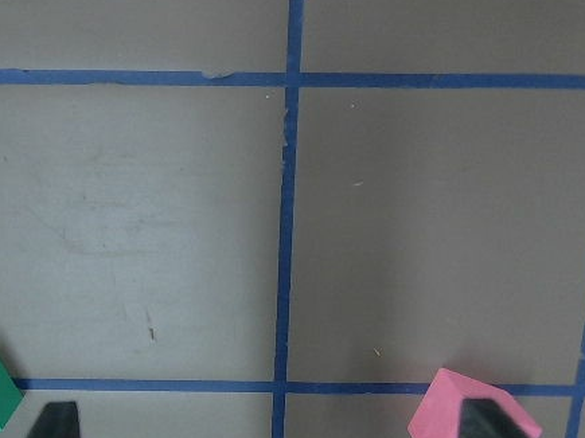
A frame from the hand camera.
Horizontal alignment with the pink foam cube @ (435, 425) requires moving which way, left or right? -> right
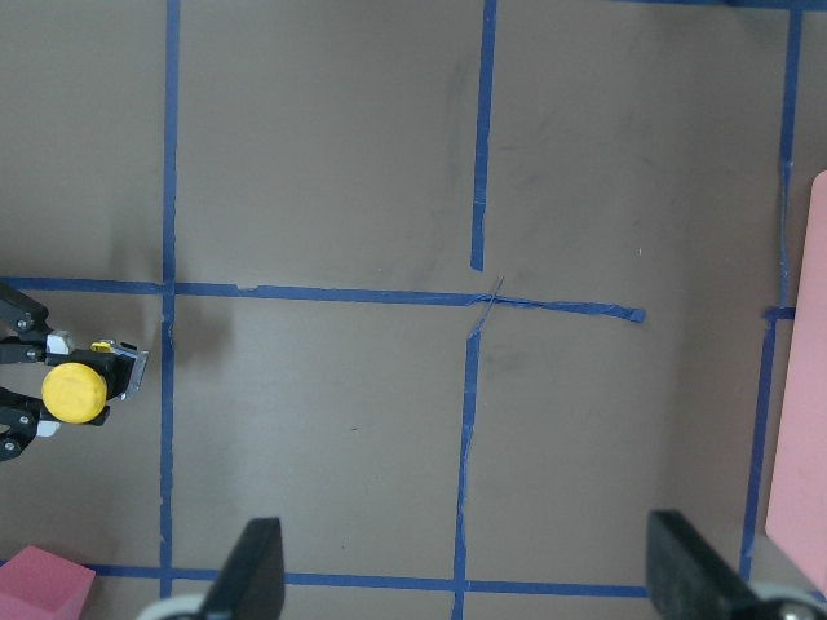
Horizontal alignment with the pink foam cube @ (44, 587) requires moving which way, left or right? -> left
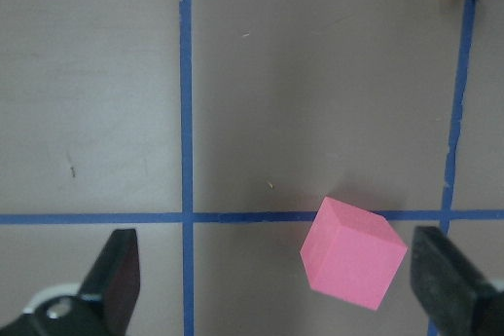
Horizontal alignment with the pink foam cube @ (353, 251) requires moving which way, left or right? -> right
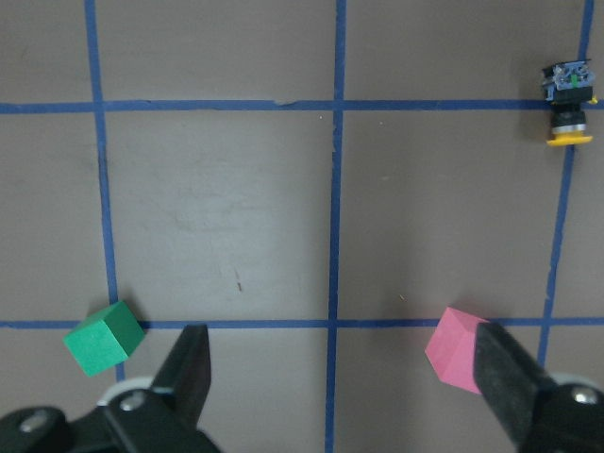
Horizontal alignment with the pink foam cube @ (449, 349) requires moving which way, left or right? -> right
